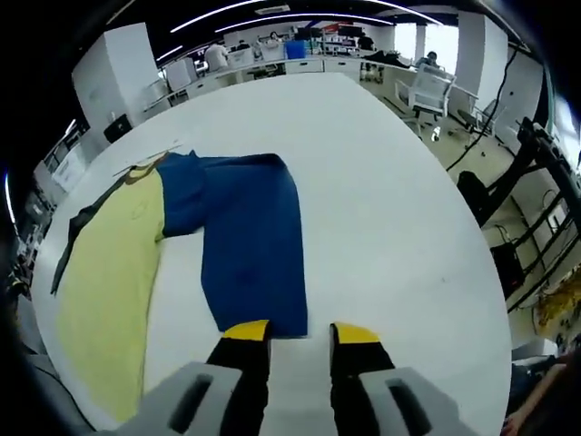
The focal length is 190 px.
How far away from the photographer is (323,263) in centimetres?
14.7

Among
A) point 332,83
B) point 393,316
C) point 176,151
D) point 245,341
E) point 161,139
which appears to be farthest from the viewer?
point 332,83

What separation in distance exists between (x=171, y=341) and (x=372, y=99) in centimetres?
57.9

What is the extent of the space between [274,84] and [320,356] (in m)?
0.74

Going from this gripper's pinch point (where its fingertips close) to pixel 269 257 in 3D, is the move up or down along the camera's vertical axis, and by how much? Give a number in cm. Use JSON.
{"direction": "up", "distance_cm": 3.6}

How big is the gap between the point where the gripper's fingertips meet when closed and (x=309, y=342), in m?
0.02

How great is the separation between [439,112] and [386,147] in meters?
2.07

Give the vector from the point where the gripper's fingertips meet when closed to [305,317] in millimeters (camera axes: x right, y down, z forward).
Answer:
(-6, 3, -5)

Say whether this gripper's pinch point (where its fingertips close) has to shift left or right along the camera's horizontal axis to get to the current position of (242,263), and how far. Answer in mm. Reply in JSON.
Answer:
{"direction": "left", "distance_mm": 56}

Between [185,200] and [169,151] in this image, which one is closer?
[185,200]

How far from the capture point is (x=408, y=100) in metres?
1.29

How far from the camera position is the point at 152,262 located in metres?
0.16

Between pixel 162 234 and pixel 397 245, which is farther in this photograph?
pixel 162 234

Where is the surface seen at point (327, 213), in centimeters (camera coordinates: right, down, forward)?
(2.7, -1.8, 17.4)

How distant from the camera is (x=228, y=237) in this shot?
0.17 metres

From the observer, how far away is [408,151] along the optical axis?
228mm

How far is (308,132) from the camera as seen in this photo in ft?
0.88

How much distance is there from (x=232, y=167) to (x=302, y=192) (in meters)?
0.09

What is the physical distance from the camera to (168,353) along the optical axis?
108 millimetres

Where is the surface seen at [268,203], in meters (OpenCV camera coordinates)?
(-0.029, -0.029, 0.180)

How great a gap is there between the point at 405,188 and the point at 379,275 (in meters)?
0.11

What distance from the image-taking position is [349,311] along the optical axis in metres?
0.12

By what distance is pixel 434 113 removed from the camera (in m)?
1.33

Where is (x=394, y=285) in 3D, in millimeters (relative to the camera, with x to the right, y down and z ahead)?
(74, 40, 130)

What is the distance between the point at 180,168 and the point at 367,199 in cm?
27.4

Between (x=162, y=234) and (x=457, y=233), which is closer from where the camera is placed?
(x=457, y=233)

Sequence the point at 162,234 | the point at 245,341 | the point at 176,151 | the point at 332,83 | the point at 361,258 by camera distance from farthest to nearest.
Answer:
the point at 332,83, the point at 176,151, the point at 162,234, the point at 361,258, the point at 245,341
